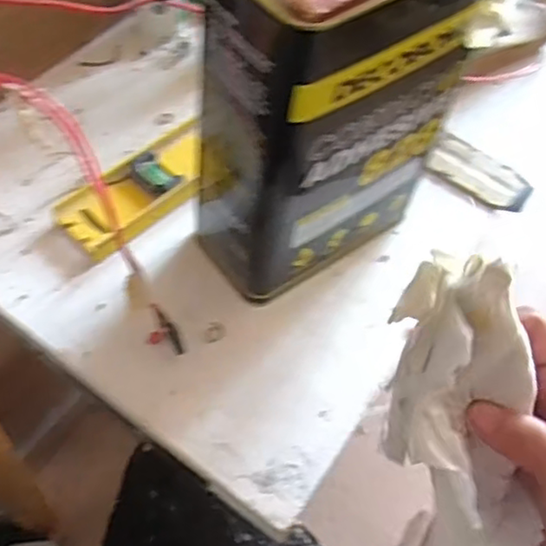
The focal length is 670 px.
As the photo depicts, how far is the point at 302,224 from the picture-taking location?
42.4 cm

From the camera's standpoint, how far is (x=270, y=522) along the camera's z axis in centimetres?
40.7

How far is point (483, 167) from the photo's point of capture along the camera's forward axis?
59.0 cm

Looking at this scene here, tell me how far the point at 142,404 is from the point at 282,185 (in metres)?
0.171

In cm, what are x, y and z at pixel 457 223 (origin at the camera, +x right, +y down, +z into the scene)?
(14.8, -4.1, 54.3)

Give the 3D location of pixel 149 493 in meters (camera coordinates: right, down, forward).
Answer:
(-0.128, 0.228, 0.702)

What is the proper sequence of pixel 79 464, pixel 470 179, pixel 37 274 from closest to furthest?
1. pixel 37 274
2. pixel 470 179
3. pixel 79 464

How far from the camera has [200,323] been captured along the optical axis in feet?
1.564

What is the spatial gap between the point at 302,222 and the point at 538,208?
2067 millimetres

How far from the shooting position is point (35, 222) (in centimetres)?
50.7

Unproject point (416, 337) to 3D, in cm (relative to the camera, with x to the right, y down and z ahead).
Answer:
(6.8, 3.1, 32.5)

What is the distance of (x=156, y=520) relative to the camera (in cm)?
68.6

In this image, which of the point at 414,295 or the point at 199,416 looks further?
the point at 199,416

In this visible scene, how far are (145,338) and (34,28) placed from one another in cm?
27.3

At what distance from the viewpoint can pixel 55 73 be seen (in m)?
0.608

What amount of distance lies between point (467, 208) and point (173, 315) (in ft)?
0.839

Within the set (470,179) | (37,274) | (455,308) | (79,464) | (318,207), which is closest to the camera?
(455,308)

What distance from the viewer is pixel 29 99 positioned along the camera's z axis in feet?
1.244

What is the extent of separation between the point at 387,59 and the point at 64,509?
102.2 cm

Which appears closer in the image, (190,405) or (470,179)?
(190,405)

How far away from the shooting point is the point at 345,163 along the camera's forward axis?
397mm

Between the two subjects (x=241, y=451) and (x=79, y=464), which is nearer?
(x=241, y=451)

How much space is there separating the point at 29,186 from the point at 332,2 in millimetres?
330
